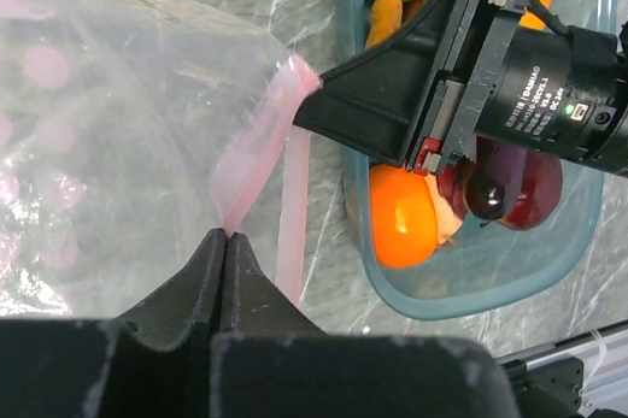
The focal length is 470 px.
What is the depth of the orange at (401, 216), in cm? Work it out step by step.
Actual size ≈ 5.1 cm
Opposite edges: (371, 218), (436, 214)
Size in the image = √((436 − 371)² + (218 − 214)²) = 65 px
Distance from the camera = focal length × actual size ÷ size in the image = 470 × 5.1 ÷ 65 = 36.9 cm
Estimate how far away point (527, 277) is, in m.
0.409
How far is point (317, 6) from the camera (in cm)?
38.5
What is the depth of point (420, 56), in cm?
22.3
